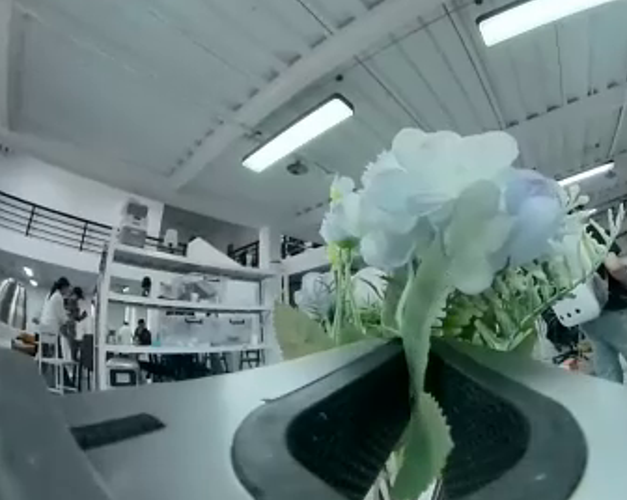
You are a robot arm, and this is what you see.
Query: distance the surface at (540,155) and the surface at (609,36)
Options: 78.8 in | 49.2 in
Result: 78.8 in
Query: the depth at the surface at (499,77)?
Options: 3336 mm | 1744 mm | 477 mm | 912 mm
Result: 1744 mm
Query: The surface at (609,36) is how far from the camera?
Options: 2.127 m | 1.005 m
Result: 1.005 m
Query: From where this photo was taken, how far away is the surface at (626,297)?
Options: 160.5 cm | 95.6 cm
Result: 95.6 cm
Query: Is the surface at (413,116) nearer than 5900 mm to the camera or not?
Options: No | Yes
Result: Yes
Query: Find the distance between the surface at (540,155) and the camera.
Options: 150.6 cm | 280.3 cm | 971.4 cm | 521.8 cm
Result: 280.3 cm
